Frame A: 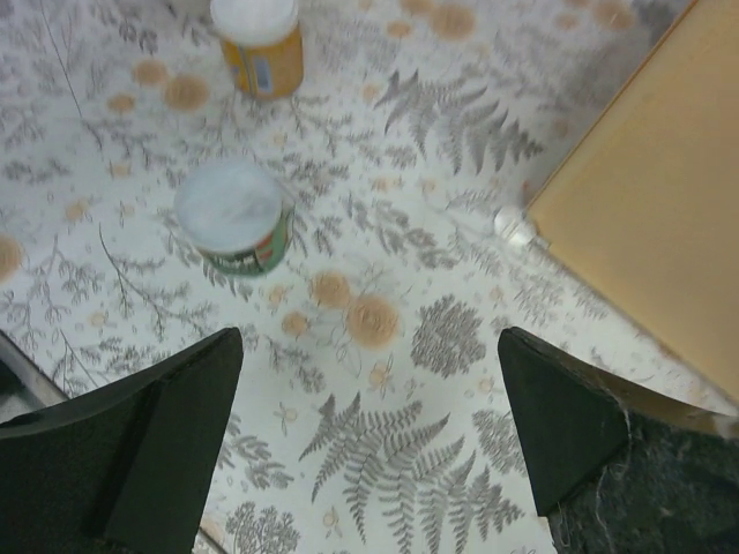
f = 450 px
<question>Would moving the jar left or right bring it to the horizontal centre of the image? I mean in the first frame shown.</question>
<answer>right</answer>
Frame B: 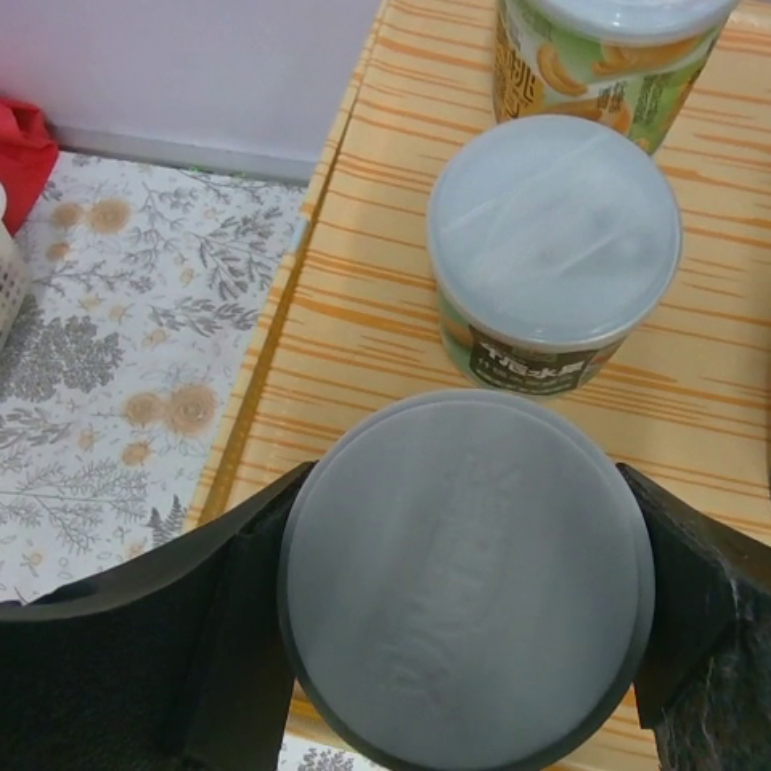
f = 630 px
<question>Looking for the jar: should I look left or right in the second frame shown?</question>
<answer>right</answer>
